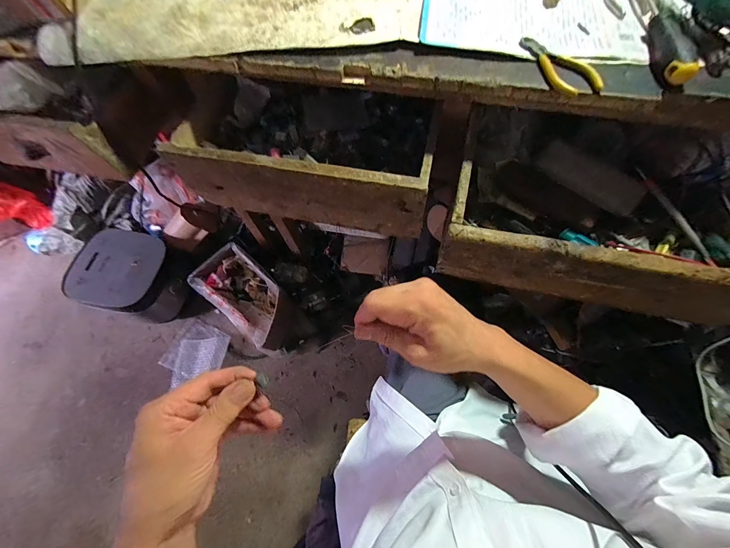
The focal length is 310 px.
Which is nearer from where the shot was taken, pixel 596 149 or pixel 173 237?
pixel 596 149

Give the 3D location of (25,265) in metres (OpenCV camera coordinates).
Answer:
(-1.390, -0.033, 1.275)

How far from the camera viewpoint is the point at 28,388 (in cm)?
108.2

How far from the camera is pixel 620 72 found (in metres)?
0.361

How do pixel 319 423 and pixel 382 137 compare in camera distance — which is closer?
pixel 382 137

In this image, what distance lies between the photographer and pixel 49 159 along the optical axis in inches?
22.14

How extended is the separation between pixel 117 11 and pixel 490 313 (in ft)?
3.793

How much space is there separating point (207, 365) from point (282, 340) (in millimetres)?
286

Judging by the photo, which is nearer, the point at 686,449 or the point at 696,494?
the point at 696,494

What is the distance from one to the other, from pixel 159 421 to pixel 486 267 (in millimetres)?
409

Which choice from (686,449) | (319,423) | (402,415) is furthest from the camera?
(319,423)

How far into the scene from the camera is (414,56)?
1.265 feet

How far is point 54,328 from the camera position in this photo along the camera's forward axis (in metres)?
1.192

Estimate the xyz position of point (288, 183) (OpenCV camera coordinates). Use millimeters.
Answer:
(-112, -133, 456)

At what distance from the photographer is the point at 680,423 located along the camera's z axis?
0.750m

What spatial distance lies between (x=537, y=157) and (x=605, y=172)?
9.5 centimetres

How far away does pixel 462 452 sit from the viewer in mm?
390

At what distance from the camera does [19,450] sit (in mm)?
998

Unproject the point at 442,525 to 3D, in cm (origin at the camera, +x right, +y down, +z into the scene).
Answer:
(7.5, 24.5, 30.3)

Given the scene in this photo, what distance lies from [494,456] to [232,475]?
0.876m

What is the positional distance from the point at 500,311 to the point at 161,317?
1.164m

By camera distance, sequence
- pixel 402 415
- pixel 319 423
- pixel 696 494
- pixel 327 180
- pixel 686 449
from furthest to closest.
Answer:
pixel 319 423, pixel 402 415, pixel 327 180, pixel 686 449, pixel 696 494

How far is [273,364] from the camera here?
1.063 m
